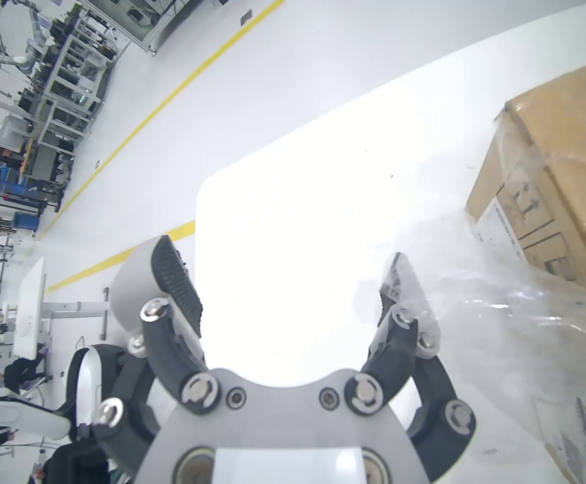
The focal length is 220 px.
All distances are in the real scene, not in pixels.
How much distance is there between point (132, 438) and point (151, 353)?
0.080ft

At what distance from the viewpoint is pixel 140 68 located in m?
2.646

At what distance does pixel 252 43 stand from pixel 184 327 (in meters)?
2.055

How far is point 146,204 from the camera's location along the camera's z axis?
6.217 feet

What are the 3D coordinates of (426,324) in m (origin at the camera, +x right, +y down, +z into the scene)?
(0.057, 0.032, 0.086)

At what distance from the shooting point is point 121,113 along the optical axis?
8.835ft

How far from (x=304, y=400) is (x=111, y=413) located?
6.4 centimetres

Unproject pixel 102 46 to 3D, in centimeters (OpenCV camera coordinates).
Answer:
(-306.2, -330.6, 326.9)

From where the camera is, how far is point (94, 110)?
3.371 metres

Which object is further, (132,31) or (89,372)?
(132,31)

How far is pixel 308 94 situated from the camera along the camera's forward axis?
1.163 metres

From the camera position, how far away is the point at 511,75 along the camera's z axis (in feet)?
0.718

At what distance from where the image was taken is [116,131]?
2.653 metres

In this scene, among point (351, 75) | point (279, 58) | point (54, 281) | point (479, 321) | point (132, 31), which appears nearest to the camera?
point (479, 321)

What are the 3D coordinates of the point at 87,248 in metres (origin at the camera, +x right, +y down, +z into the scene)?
(-2.361, 0.051, 2.488)

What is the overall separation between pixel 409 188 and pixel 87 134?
4.963 metres

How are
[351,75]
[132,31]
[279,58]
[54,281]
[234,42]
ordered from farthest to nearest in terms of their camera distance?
[54,281]
[132,31]
[234,42]
[279,58]
[351,75]

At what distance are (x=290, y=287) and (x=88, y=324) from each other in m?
2.689

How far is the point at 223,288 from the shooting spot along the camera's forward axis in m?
0.401

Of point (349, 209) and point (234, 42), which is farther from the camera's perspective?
point (234, 42)

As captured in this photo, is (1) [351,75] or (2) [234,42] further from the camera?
(2) [234,42]

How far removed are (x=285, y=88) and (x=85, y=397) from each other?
231.9cm

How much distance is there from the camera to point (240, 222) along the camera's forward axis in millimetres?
406
